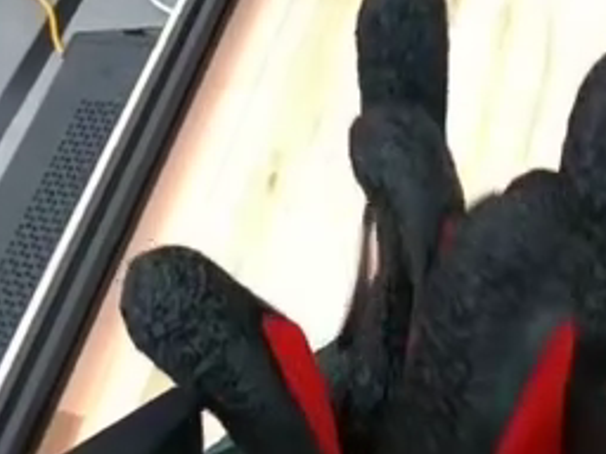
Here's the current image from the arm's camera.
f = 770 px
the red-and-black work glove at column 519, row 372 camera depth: 0.10 m
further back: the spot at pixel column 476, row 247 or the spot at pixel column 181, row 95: the spot at pixel column 181, row 95
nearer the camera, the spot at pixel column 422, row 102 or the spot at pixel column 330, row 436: the spot at pixel column 330, row 436
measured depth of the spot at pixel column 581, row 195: 0.10 m
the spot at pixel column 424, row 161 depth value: 0.11 m
